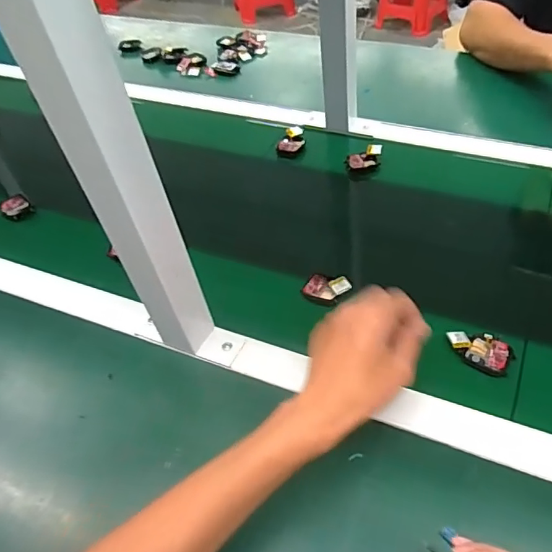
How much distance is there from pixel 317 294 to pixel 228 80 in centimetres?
57.1

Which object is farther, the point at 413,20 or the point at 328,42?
the point at 413,20

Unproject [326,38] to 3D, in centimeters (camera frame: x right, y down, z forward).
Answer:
(7.2, -32.0, 66.6)

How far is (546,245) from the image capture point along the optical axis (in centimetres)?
115.3

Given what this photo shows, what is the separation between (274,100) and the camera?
0.886 metres

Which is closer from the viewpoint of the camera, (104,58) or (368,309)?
(104,58)

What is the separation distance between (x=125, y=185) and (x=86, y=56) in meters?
0.088

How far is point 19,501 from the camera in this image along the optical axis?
17.21 inches

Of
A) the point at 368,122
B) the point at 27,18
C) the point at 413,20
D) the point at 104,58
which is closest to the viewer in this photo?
the point at 27,18

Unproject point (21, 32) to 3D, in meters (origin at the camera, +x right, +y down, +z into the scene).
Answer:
(-0.139, -0.135, 0.293)

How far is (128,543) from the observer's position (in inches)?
12.02

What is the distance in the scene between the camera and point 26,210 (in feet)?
2.314

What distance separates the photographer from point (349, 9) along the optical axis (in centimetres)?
64.3

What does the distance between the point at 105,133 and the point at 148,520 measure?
0.822 ft

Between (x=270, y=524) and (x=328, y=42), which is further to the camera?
(x=328, y=42)

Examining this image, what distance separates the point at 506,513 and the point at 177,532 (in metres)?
0.251

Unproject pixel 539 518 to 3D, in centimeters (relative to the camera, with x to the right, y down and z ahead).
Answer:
(20.7, 19.0, 35.9)

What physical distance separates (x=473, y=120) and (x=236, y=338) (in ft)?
1.862

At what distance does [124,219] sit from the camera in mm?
381

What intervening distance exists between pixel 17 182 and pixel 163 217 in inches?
47.46

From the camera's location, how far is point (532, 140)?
2.430ft

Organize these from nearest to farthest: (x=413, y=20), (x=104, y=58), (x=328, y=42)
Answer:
(x=104, y=58) < (x=328, y=42) < (x=413, y=20)

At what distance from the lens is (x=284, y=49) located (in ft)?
3.214
